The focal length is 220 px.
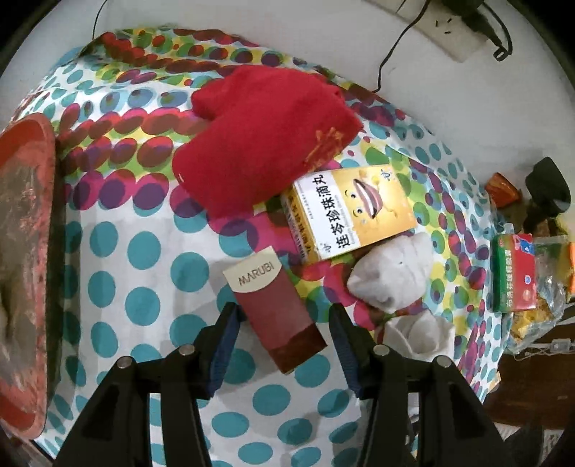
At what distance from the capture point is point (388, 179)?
0.140 metres

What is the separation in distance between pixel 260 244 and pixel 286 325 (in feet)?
0.184

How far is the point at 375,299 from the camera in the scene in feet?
0.406

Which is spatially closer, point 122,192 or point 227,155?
point 227,155

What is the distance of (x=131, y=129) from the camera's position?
5.18 inches

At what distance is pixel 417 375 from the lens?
62mm

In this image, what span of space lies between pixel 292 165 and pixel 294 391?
0.136m

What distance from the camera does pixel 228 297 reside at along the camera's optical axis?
5.03 inches

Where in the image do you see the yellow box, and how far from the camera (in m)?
(352,212), 0.125 m

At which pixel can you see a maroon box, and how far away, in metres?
[276,305], 0.105 metres

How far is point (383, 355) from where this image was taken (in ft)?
0.230

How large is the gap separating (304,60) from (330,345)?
0.281 m

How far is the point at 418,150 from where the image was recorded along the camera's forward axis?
0.668 ft

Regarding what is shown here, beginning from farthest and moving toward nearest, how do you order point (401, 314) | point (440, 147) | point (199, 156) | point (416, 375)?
point (440, 147) → point (401, 314) → point (199, 156) → point (416, 375)

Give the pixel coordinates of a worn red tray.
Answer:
(24, 252)

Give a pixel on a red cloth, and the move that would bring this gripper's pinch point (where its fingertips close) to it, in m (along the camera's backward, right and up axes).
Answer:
[265, 137], offset (0.041, -0.008, 0.084)

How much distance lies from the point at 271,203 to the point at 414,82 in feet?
0.727

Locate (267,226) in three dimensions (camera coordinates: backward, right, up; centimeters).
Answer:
(-14.3, -1.0, 1.4)

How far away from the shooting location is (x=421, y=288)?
0.123m

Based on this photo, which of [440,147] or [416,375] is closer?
[416,375]

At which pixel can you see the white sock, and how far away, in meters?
(391, 277), 0.115 meters

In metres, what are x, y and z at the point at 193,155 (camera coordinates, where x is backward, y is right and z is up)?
(-0.092, -0.042, 0.044)
